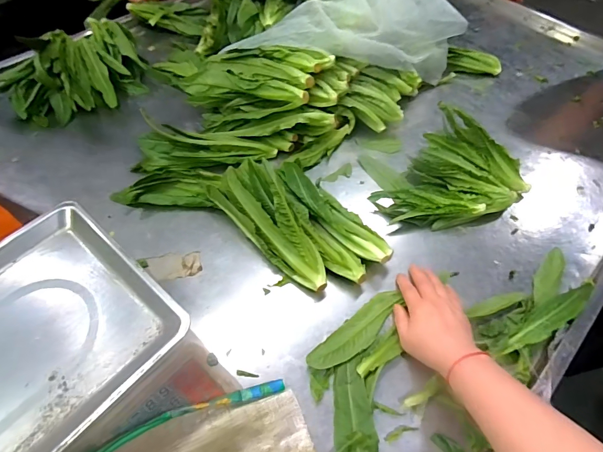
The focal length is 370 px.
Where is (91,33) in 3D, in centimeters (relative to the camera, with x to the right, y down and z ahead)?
(-44.4, -40.7, 78.4)

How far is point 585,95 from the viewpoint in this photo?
0.80 meters

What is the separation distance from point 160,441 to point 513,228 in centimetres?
58.9

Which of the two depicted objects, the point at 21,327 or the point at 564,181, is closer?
the point at 21,327

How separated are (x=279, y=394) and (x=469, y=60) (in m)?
0.79

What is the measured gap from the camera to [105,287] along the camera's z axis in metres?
0.41

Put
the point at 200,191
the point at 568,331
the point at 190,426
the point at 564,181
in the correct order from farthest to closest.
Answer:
the point at 564,181
the point at 200,191
the point at 568,331
the point at 190,426

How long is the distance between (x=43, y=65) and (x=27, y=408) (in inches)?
24.30

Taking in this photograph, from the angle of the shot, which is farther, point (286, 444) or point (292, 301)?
point (292, 301)

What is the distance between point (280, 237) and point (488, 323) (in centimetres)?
30.8

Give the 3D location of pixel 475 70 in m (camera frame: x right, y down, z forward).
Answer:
(0.387, -0.346, 0.825)

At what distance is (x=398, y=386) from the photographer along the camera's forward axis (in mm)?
464

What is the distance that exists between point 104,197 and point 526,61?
0.95 m

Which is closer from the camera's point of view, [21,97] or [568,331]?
[568,331]

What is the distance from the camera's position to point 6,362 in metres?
0.40

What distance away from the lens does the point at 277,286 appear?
1.770ft

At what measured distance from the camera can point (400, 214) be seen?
0.60m

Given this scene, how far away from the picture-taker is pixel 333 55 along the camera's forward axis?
2.030ft

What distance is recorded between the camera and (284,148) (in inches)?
26.42

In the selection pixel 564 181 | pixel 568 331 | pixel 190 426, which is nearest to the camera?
pixel 190 426

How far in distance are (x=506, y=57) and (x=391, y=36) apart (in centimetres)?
39.5

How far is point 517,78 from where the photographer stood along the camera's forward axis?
83.2 centimetres

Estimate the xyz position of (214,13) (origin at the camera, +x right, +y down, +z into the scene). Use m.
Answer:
(-0.183, -0.448, 0.781)
